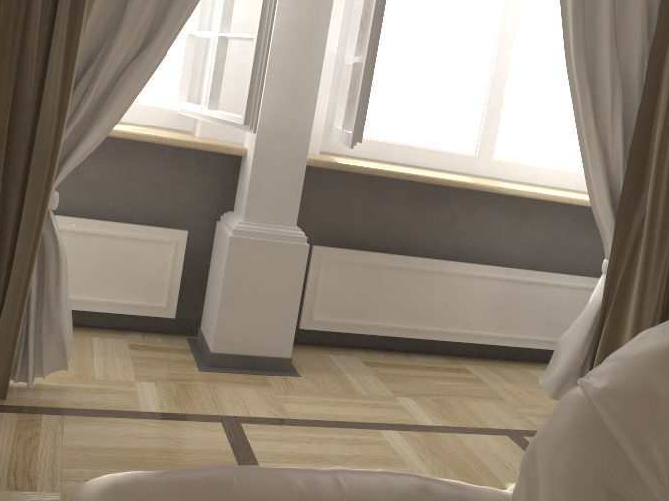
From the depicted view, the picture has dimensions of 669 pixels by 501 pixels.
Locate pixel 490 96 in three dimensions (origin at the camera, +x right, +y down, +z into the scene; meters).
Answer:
(0.70, -0.69, 3.92)

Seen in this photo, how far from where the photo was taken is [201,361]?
332 centimetres

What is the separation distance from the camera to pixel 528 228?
3.98 m

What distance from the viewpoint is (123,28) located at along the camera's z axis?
8.60ft

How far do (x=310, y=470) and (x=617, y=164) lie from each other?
2.38 metres

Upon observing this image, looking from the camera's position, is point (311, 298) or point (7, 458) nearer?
point (7, 458)

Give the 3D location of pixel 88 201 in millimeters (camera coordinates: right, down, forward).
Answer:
(-947, -189, 3429)

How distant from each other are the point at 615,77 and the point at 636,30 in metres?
0.18

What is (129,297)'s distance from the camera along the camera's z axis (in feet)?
11.3

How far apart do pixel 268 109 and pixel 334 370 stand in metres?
1.05

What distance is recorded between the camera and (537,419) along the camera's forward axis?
3301 mm

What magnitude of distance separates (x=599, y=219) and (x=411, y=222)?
85cm

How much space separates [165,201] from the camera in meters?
3.51

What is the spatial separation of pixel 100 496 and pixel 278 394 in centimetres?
204

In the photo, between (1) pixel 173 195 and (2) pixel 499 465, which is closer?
(2) pixel 499 465

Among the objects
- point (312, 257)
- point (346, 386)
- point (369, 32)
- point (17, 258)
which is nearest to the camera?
point (17, 258)

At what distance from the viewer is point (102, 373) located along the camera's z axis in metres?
3.04

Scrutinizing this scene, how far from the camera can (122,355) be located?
3.25 m

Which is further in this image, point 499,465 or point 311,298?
point 311,298

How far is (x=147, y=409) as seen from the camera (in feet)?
9.13

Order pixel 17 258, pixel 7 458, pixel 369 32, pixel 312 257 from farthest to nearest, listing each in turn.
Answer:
pixel 312 257 → pixel 369 32 → pixel 17 258 → pixel 7 458

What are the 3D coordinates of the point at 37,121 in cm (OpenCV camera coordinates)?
(-87, -38, 261)

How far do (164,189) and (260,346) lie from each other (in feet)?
2.43
